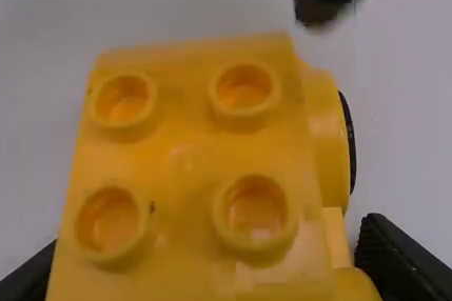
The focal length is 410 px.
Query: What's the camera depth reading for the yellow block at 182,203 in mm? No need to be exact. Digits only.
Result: 51
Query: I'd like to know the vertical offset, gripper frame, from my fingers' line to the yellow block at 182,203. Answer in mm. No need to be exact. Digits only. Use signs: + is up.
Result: 38
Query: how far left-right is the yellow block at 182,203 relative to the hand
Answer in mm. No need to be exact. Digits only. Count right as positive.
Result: -6
